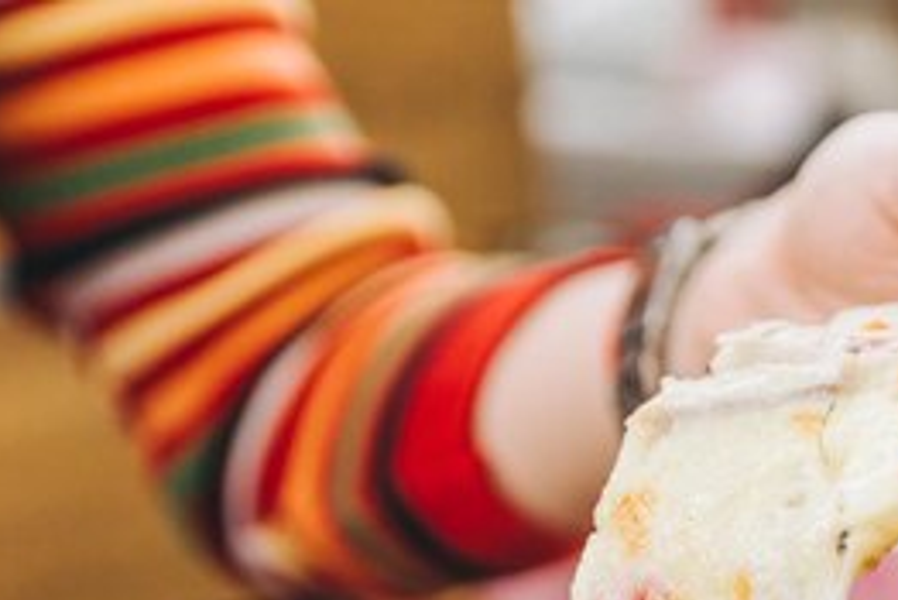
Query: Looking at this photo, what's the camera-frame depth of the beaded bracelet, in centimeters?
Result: 77.2
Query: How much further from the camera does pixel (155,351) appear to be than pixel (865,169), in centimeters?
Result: 22.6
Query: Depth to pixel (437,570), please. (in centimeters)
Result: 85.8
